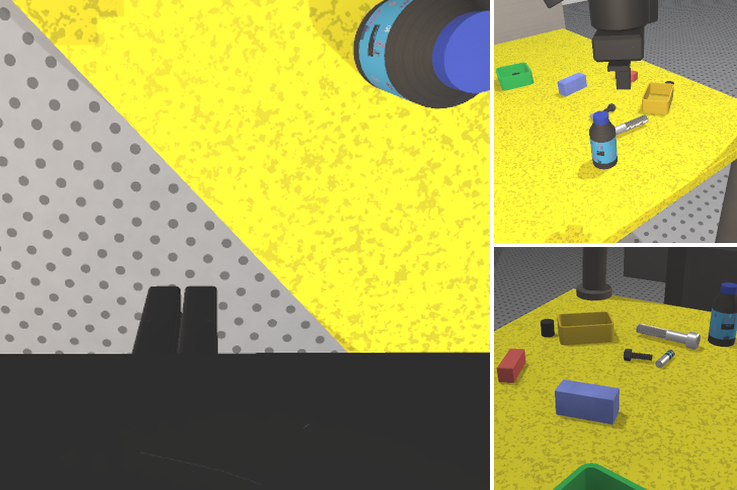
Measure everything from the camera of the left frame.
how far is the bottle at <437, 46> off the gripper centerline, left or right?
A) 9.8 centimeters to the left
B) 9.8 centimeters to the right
B
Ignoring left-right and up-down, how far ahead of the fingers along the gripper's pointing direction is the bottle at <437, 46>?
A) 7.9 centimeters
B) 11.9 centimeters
B
